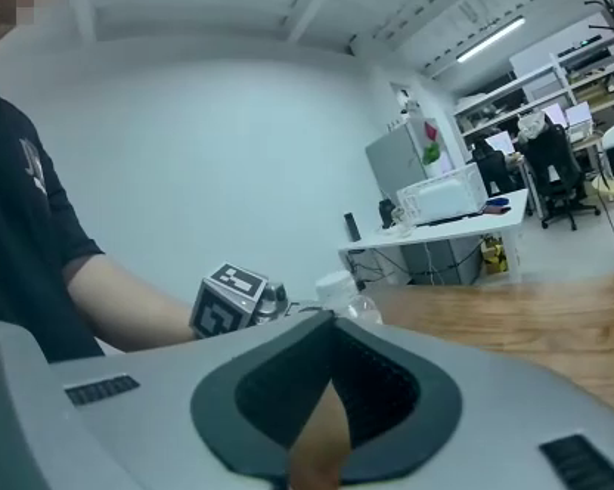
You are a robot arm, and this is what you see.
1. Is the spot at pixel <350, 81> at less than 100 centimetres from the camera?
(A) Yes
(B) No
(B) No
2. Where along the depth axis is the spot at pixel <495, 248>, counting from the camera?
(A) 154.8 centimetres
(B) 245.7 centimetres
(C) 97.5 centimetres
(A) 154.8 centimetres
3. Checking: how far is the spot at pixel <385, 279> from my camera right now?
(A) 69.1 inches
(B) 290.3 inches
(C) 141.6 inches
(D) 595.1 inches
(A) 69.1 inches
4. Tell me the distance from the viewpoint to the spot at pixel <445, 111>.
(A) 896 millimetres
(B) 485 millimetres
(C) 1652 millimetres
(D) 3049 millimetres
(D) 3049 millimetres
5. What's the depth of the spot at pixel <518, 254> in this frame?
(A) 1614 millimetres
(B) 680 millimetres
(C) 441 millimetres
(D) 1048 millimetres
(A) 1614 millimetres
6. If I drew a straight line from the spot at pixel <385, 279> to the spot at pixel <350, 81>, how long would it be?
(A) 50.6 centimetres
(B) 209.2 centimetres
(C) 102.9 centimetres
(B) 209.2 centimetres
